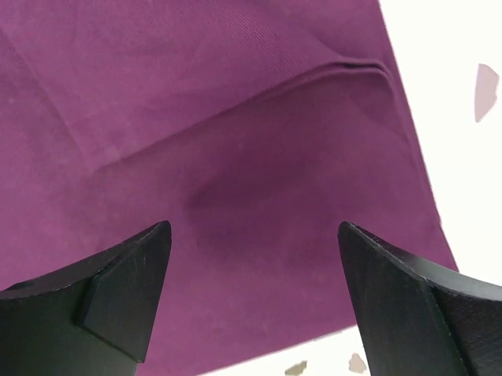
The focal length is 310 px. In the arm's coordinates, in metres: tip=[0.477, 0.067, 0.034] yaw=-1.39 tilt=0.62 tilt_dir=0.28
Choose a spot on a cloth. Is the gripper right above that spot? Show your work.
Cloth: at (245, 121)
Going straight down, the gripper lands at: (257, 216)
Error right in the picture ≈ -0.006 m
Error up in the picture ≈ 0.051 m
Picture right, in the arm's axes = (cos(yaw), sin(yaw)) = (cos(-1.39), sin(-1.39)) = (0.180, -0.984)
Picture up, in the arm's axes = (-sin(yaw), cos(yaw)) = (0.984, 0.180)
Move = error right × picture right + error up × picture up = -0.006 × (0.180, -0.984) + 0.051 × (0.984, 0.180) = (0.049, 0.015) m
Goal = tip + move = (0.477, 0.067) + (0.049, 0.015) = (0.526, 0.082) m
Length of the move = √(0.049² + 0.015²) = 0.051 m
Lined up (within 0.02 m)? 0.051 ≥ 0.02, so no
